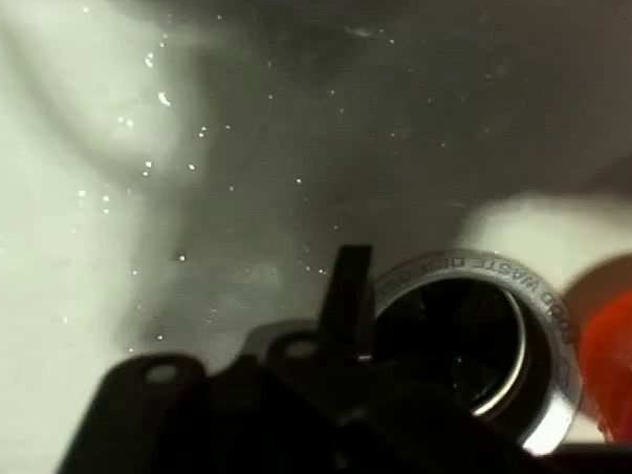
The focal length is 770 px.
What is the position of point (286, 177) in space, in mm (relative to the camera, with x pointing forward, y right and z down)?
(307, -11, -23)

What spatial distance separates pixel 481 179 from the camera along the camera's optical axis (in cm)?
30.9

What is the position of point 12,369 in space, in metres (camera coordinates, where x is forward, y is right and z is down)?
(0.318, -0.114, 0.050)

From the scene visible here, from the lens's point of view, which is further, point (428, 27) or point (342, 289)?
point (428, 27)

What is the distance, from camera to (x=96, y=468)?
3.75 inches

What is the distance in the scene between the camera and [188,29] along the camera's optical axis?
0.961 feet

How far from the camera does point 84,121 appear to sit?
29.9 cm

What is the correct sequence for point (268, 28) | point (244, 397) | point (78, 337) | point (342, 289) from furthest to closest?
point (78, 337) → point (268, 28) → point (342, 289) → point (244, 397)

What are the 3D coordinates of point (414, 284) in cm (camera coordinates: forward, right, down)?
(31.9, 4.1, 2.0)

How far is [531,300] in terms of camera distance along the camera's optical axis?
12.69 inches

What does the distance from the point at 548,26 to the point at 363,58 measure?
0.08m

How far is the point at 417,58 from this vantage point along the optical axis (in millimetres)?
297

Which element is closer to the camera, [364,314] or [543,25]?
[364,314]

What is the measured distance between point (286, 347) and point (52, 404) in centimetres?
23.1

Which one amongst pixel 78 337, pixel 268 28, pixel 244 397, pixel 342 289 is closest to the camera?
pixel 244 397

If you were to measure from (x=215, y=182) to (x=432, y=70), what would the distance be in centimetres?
9.6

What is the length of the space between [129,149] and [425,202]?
0.380 ft

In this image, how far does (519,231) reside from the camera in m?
0.31

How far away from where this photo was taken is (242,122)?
0.990ft

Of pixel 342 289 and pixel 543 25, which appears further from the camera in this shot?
pixel 543 25

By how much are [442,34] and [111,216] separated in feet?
0.48

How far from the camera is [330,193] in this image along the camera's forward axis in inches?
12.17

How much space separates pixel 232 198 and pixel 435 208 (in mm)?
81
